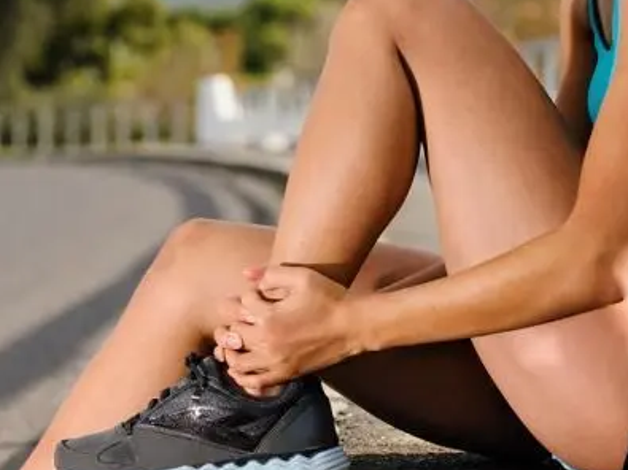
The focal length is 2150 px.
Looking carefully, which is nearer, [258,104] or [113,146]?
[258,104]

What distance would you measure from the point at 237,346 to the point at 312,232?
217 mm

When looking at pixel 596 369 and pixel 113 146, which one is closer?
pixel 596 369

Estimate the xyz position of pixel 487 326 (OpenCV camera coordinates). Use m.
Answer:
(0.26, 0.14, 3.29)

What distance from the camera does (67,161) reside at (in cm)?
3716

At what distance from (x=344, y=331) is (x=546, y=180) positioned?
392 mm

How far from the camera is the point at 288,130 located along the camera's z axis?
103ft

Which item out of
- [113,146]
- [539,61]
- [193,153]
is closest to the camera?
[539,61]

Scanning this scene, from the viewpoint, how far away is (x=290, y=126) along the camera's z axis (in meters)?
31.7

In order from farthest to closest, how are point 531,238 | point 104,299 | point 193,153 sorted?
1. point 193,153
2. point 104,299
3. point 531,238

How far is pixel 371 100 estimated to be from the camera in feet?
11.3

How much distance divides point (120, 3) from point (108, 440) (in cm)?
6344

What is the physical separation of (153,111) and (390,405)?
45377 millimetres

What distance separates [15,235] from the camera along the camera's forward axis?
17129mm

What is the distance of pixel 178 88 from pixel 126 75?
9.01m

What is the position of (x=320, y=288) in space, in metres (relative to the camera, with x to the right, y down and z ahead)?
(0.01, 0.08, 3.33)

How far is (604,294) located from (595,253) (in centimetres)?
8

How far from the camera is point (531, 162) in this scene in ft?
11.1

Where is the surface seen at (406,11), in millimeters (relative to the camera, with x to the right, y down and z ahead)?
(147, -357, 3437)

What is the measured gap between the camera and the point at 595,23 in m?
3.67

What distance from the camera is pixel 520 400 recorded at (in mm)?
3459

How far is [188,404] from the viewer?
3.48 meters
